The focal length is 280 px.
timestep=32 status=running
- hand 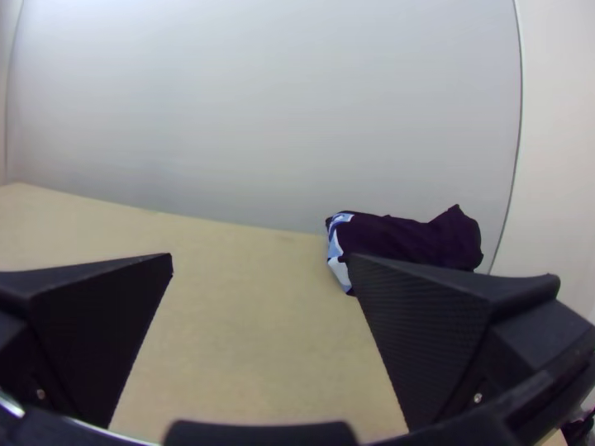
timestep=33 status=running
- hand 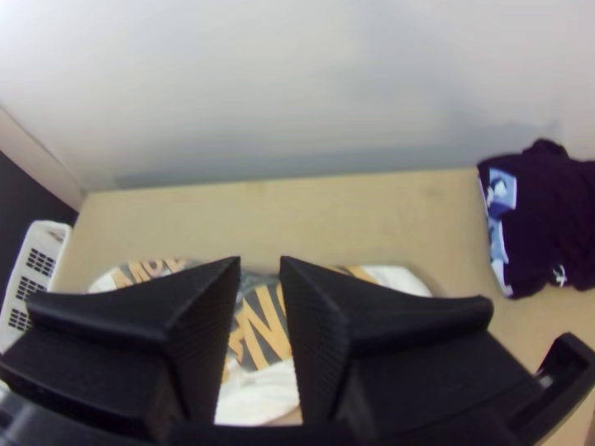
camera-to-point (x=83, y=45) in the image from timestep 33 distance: 37 cm
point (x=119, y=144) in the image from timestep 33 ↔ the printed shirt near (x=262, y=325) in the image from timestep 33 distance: 66 cm
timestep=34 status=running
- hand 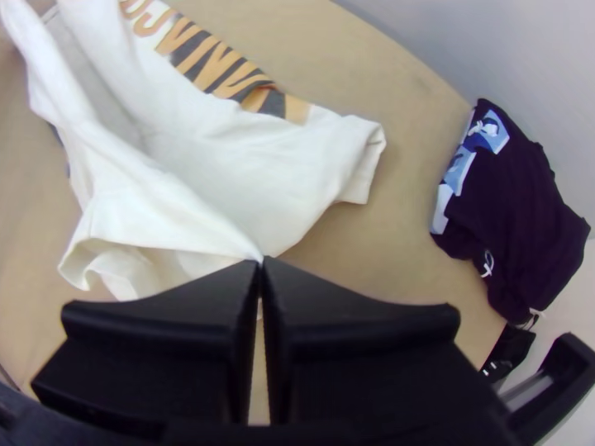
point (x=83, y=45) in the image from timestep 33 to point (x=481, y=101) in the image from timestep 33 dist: 79 cm
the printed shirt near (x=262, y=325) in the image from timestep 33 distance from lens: 38 cm
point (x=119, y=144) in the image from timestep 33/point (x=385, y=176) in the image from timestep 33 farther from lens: Point (x=119, y=144) in the image from timestep 33
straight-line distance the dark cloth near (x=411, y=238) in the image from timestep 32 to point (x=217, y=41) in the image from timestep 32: 61 cm
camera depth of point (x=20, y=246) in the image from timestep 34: 23 cm
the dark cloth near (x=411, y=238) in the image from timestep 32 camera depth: 41 cm
